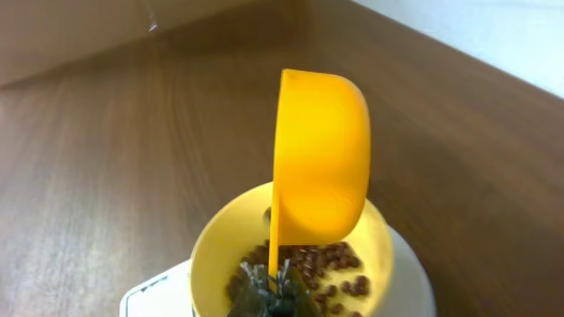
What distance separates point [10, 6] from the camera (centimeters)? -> The depth is 72.4 centimeters.
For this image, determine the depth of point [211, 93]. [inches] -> The camera is 21.7 inches from point [211, 93].
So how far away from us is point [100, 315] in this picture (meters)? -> About 0.294 meters from the camera.
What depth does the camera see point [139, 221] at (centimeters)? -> Maybe 37.0 centimeters.
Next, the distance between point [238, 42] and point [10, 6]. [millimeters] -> Just about 497 millimeters.
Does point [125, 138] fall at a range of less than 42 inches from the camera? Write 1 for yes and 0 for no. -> 1
